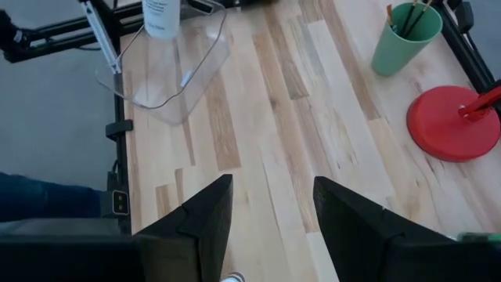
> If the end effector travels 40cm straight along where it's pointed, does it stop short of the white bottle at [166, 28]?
No.
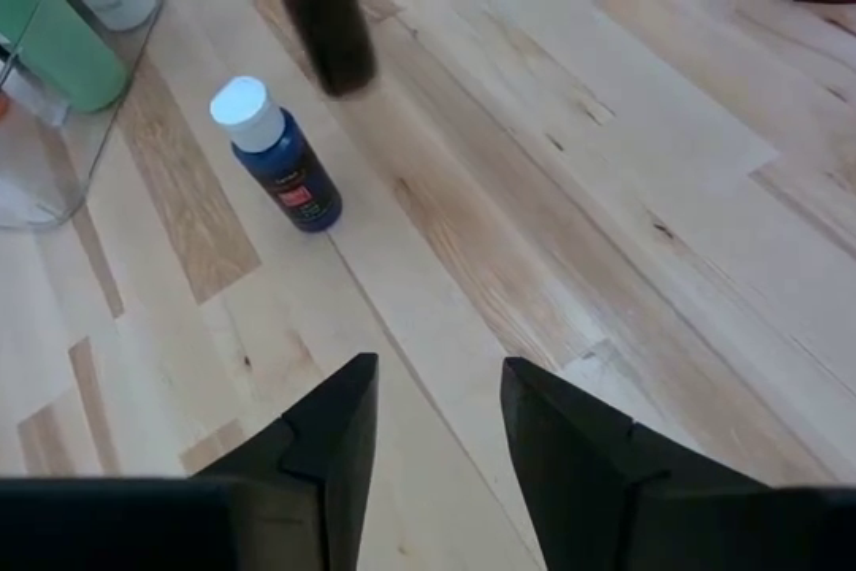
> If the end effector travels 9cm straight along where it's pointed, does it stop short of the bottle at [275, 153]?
Yes.
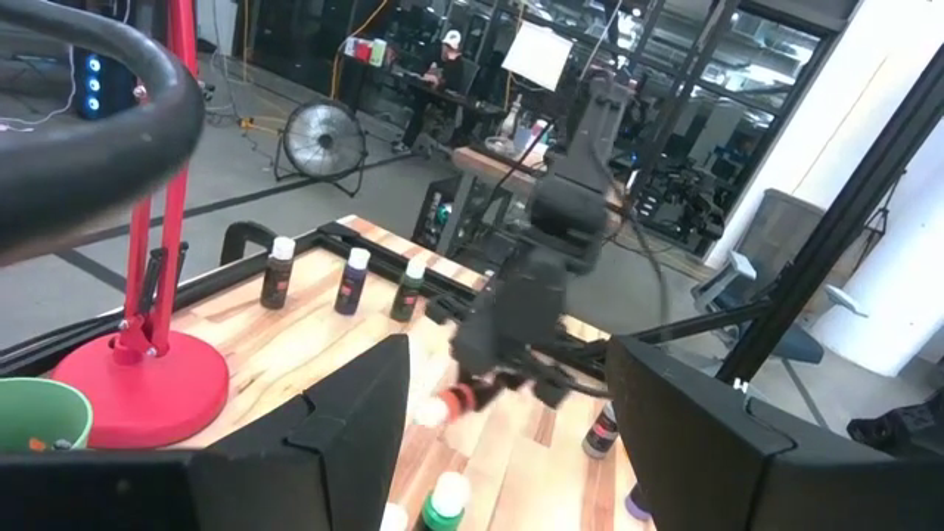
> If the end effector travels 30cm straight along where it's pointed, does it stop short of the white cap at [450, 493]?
No.
